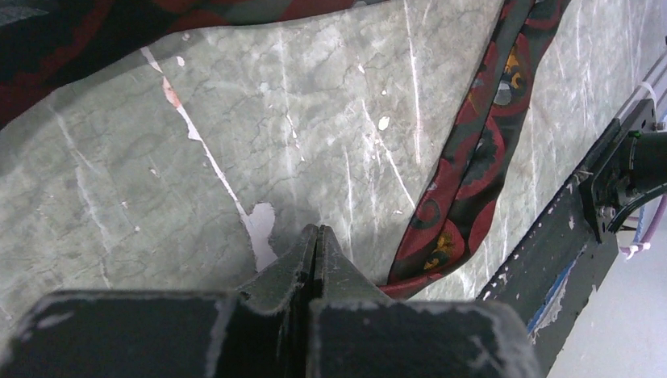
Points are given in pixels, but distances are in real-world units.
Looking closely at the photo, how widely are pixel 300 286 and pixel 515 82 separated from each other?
219 millimetres

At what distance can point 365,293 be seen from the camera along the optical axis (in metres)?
0.077

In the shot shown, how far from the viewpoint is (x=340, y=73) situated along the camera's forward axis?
16.0cm

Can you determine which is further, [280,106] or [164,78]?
[280,106]

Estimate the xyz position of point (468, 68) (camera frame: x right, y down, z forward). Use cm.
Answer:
(8.3, -7.4, 21.4)

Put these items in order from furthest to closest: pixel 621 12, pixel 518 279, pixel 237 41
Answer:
1. pixel 621 12
2. pixel 518 279
3. pixel 237 41

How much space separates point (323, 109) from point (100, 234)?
97 millimetres

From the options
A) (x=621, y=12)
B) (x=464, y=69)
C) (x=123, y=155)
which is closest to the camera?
(x=123, y=155)

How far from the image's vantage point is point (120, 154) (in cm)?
11.1

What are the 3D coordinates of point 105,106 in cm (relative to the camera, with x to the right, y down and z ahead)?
(-7.2, -2.6, 10.9)

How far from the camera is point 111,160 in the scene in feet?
0.361

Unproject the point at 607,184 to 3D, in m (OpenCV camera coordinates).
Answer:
(0.259, -0.004, 0.325)

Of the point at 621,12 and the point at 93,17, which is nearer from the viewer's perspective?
the point at 93,17

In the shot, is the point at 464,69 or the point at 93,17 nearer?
the point at 93,17

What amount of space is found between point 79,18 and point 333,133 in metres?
0.097

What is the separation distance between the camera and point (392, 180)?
18.0cm

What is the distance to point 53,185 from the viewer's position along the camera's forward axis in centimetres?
10.2

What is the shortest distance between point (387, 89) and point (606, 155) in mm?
281

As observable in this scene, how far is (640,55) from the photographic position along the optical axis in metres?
0.402

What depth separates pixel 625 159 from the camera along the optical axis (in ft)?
1.108

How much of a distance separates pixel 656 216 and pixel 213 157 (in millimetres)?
540

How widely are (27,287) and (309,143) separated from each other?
4.15 inches

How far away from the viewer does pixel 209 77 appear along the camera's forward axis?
0.127 metres
